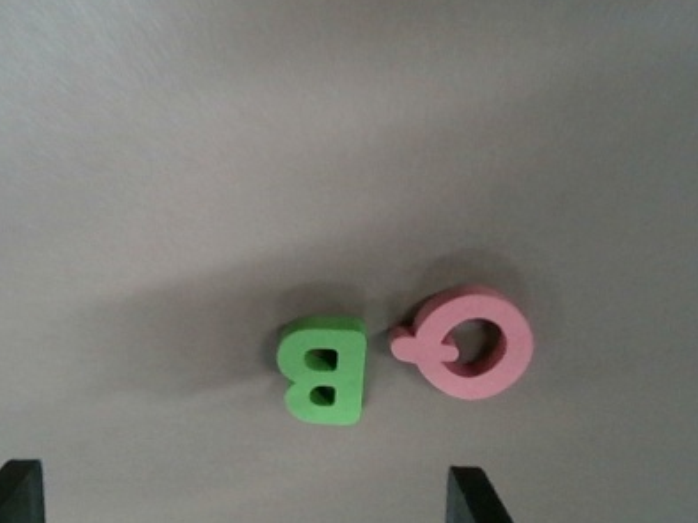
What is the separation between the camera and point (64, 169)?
0.181m

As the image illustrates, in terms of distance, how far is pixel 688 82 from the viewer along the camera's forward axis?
18.0 centimetres

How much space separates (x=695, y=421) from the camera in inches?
8.55

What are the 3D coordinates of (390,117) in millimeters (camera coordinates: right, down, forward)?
(11, -38, 180)

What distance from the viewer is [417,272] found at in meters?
0.196

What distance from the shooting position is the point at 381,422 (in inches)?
8.42

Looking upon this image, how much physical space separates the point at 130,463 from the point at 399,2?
16.0cm

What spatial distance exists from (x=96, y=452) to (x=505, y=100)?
0.163 m

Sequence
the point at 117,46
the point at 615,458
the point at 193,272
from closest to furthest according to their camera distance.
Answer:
the point at 117,46 → the point at 193,272 → the point at 615,458

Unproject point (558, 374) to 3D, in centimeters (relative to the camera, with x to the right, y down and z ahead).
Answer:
(6.2, 3.3, 21.0)

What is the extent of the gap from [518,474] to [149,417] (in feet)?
0.383

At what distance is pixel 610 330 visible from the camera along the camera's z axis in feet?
0.673

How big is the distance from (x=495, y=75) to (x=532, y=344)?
7.5 cm

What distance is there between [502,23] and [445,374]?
96 millimetres

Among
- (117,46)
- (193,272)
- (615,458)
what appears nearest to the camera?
(117,46)

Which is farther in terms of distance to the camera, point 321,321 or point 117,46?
point 321,321

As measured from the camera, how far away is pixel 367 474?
221 millimetres

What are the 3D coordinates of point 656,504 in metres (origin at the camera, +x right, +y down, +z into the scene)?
(0.097, 0.077, 0.228)

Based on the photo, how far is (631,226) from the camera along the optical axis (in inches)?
7.63

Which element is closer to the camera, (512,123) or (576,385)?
(512,123)

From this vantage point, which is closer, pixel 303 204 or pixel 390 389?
pixel 303 204

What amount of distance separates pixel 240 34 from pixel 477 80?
6.2cm

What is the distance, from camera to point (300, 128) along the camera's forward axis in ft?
0.591
